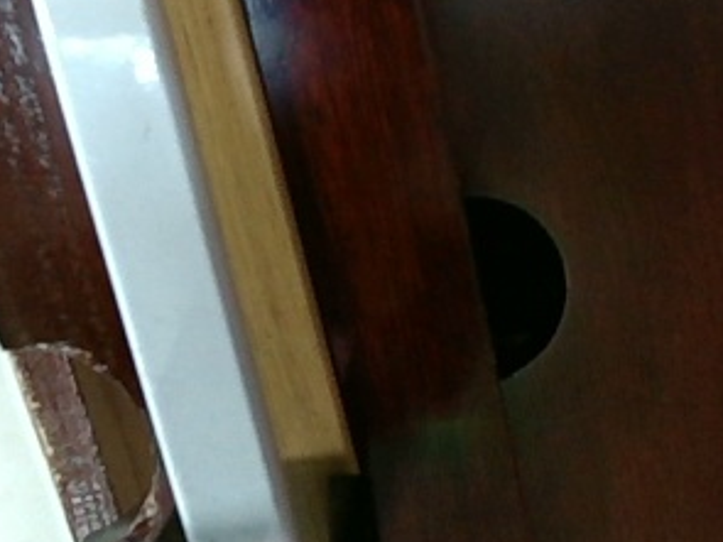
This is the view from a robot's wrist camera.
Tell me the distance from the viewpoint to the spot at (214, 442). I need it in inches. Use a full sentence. The distance between the lens and the spot at (214, 442) is 5.0 in.
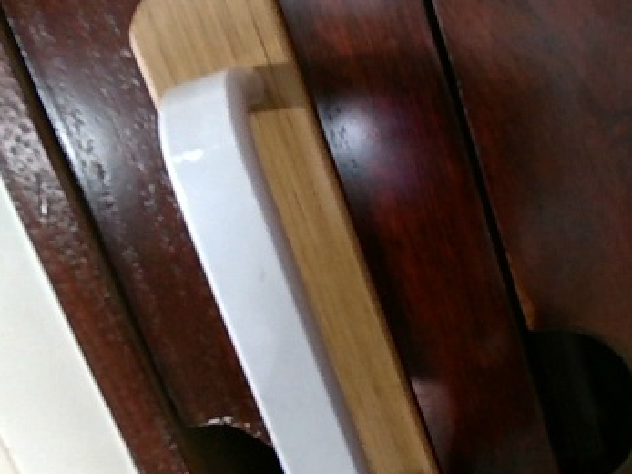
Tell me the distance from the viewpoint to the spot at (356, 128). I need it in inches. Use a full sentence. The distance between the lens and the spot at (356, 128) is 5.7 in.
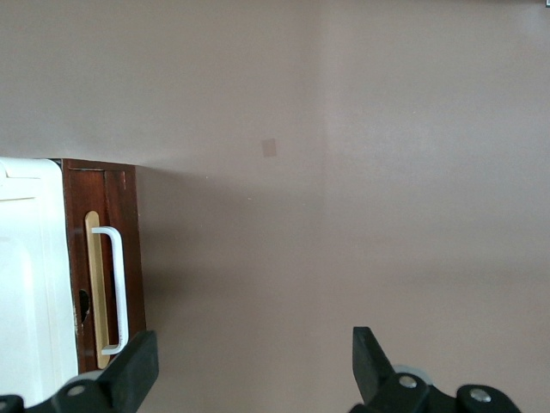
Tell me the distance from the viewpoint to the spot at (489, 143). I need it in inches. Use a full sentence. The distance between the lens and the spot at (489, 143) is 23.1 in.
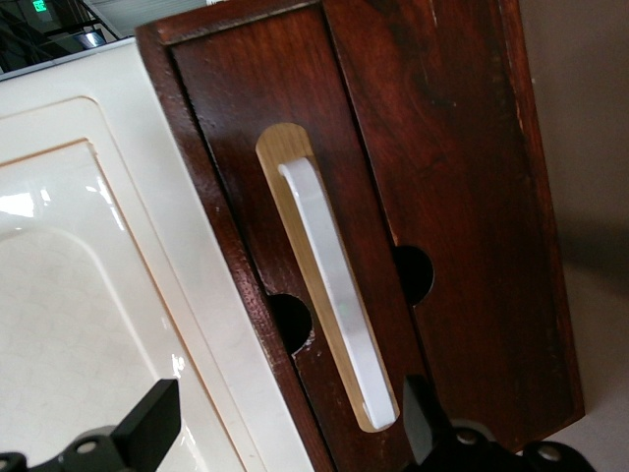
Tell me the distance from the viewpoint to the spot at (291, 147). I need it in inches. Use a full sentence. The distance between the lens and the spot at (291, 147) is 8.1 in.
